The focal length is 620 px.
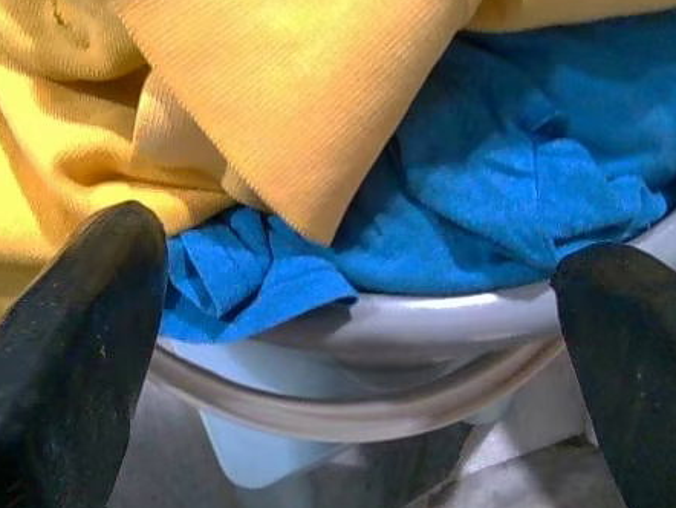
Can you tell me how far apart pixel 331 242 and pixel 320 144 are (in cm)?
3.0

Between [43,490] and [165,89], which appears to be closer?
[43,490]

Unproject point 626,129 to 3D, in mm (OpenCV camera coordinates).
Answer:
(76, -33, 164)

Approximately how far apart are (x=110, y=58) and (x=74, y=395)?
0.352 feet

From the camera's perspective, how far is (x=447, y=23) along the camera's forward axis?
12.4 cm

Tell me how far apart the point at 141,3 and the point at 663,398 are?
116 mm

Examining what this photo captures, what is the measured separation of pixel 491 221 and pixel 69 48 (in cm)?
11.3

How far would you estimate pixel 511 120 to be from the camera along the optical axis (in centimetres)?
15.8

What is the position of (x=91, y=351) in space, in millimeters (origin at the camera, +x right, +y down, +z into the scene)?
(-29, 11, 69)

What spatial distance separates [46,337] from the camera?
0.07 m

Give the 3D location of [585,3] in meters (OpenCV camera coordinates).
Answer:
(0.056, -0.056, 0.138)

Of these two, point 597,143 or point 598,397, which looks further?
point 597,143

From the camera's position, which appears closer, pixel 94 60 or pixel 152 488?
pixel 94 60

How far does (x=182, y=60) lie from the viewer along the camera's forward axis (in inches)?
5.06

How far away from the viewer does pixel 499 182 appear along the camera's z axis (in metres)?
0.15

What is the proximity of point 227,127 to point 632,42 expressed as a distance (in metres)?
0.11

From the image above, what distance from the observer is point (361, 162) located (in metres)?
0.14

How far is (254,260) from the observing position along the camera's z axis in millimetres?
155

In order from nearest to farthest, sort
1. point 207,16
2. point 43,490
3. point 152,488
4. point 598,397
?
point 43,490, point 598,397, point 207,16, point 152,488

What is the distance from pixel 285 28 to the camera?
0.12 metres

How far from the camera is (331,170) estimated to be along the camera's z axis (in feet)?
0.45

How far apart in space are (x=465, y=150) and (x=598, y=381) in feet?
0.26

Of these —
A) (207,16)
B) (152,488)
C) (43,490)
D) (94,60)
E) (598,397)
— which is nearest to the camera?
(43,490)
